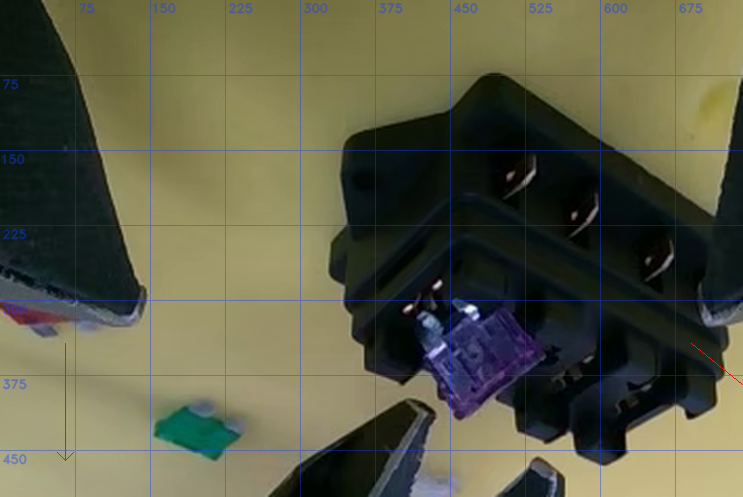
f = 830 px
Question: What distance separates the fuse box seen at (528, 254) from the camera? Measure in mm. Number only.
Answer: 129

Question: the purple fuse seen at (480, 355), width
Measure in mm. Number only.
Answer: 17

